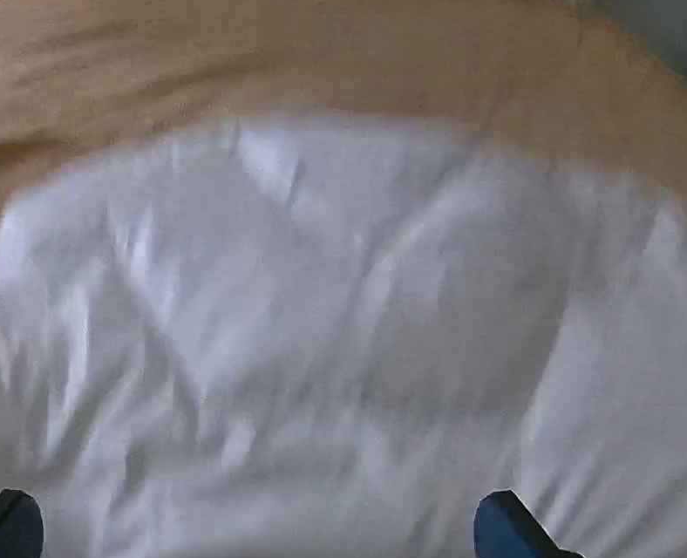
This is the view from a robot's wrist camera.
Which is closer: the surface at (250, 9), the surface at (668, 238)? the surface at (668, 238)
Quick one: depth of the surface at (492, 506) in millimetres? 100 mm
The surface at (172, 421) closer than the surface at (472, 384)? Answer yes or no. yes
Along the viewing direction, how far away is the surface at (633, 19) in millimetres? 1542 mm
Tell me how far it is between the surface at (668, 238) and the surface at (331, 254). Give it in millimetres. 210 mm
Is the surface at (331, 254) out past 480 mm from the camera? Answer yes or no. no
